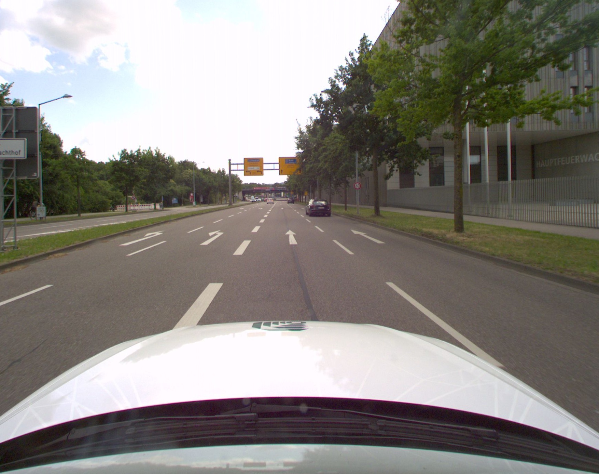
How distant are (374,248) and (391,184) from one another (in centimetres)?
3283

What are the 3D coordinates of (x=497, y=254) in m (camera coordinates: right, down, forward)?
(4.59, 0.37, 8.26)

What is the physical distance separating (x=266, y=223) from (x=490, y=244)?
12.4 meters

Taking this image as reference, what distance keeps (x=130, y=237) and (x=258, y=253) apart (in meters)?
6.39

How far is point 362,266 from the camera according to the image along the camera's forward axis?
24.4ft

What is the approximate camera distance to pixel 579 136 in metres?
35.9

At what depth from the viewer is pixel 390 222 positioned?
17.9 metres

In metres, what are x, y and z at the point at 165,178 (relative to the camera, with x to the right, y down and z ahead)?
(-21.53, -9.15, 50.73)

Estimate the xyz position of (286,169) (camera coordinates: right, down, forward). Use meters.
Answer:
(-2.32, -11.02, 53.85)

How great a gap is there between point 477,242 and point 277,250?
5.84 meters

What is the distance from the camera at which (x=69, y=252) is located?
8930 mm

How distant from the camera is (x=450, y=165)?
41.1m

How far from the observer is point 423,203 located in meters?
31.3

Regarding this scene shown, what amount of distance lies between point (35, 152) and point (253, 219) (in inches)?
602

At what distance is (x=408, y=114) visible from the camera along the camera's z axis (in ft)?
42.6

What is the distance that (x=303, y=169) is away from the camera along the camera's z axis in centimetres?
4813

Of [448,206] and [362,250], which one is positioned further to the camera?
[448,206]

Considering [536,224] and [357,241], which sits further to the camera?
[536,224]

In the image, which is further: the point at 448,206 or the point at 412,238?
the point at 448,206

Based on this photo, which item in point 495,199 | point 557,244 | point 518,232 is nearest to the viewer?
point 557,244

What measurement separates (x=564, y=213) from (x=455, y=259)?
11709 millimetres

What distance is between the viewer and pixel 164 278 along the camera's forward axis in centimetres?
621

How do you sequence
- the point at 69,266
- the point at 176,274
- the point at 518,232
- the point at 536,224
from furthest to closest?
1. the point at 536,224
2. the point at 518,232
3. the point at 69,266
4. the point at 176,274
